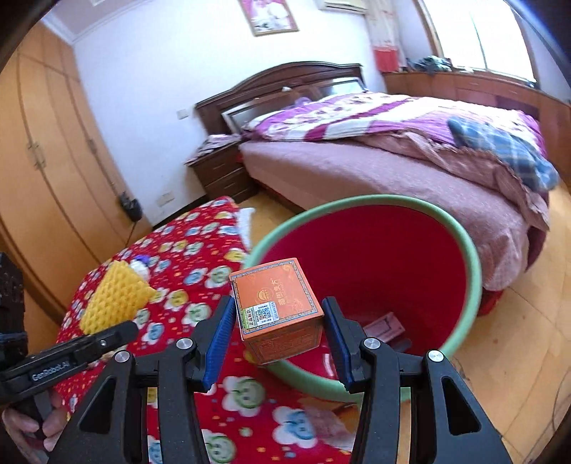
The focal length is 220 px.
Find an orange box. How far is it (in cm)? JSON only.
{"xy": [280, 313], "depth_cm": 10.8}
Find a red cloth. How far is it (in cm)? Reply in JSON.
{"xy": [260, 427], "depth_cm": 12.6}
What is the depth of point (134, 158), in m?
1.611
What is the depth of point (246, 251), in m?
0.338
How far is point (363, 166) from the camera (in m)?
0.688
